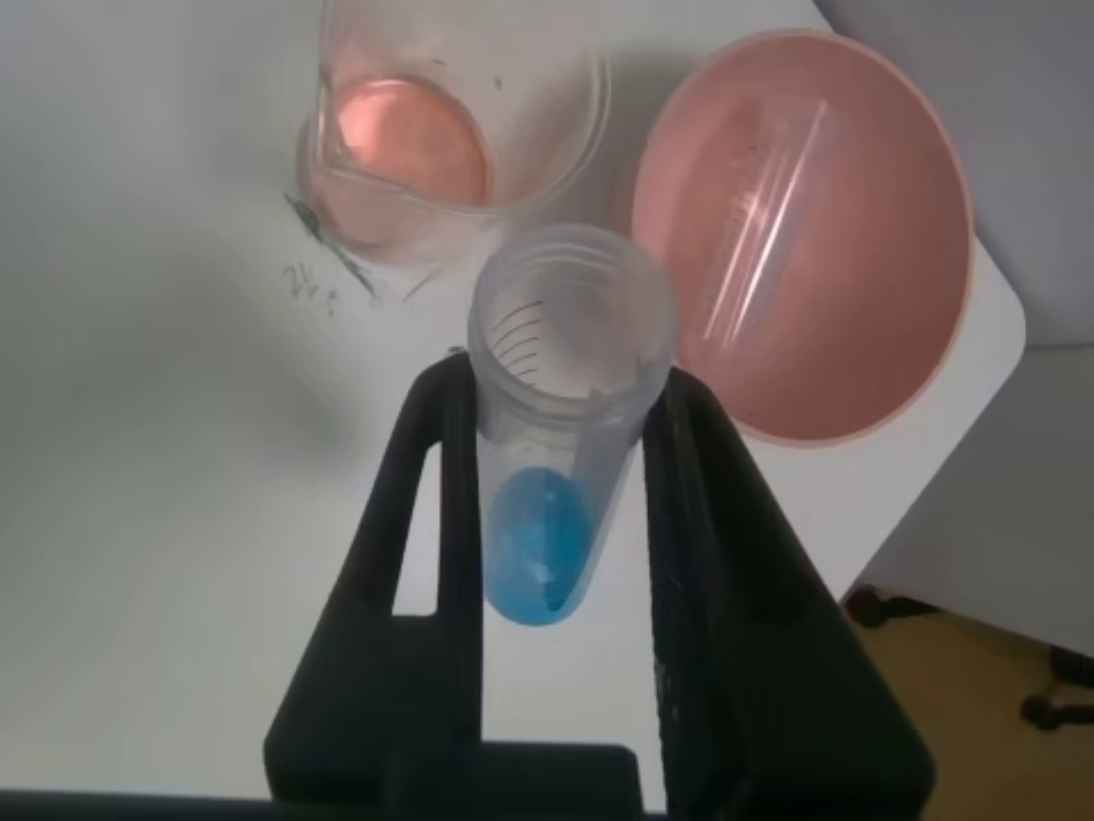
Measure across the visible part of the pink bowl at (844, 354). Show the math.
Actual size: about 14.7 cm
Edges: (735, 43), (882, 422)
Apparent size = sqrt((882 - 735)^2 + (422 - 43)^2) = 407 px
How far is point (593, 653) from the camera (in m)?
0.327
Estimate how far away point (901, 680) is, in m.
1.280
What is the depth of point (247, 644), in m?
0.283
